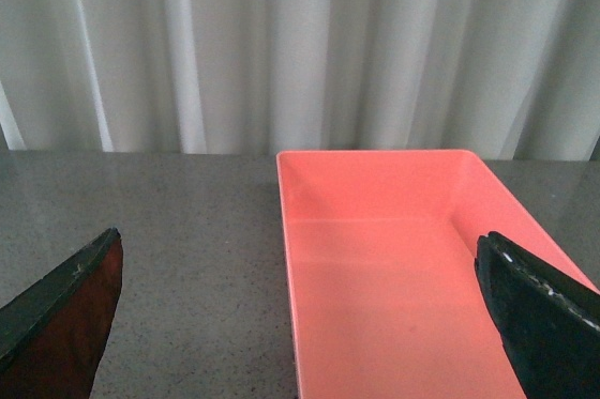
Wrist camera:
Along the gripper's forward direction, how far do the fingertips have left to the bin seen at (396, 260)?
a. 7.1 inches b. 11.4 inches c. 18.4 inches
b. 11.4 inches
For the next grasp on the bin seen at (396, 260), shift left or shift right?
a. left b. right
b. right
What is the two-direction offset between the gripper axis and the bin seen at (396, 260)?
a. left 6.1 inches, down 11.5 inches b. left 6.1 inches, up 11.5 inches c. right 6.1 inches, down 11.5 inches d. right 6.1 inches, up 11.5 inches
c. right 6.1 inches, down 11.5 inches
